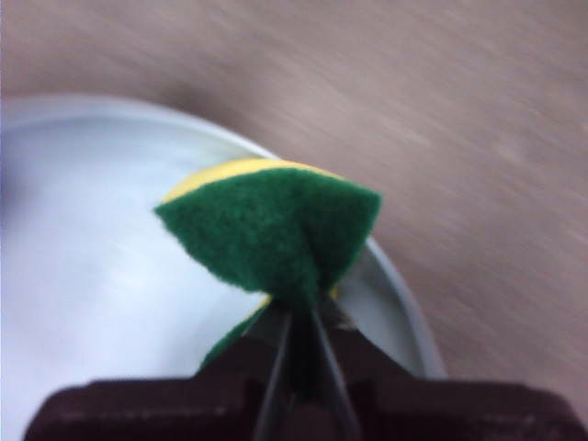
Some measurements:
- Which is nearer to the camera, would you say: pixel [340, 149] or the sponge located at [271, 234]? Return JSON.
- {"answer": "sponge located at [271, 234]"}
- Tell me: pixel [462, 377] or pixel [450, 209], which is nearer the camera? Return JSON.
- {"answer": "pixel [462, 377]"}
- how far behind pixel [217, 207], depth-wise, is pixel [143, 42] in millimetres? Return JSON.
- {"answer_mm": 227}
- What is the depth value of pixel [296, 187] in millimetres? Return JSON.
- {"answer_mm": 120}
- Does pixel [550, 308] sit beyond the 100 mm mark from the camera? Return JSON.
- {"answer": true}
- how far away is the sponge located at [271, 234] from pixel [296, 187]
Measure in millimetres. Return JSON.
- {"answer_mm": 16}
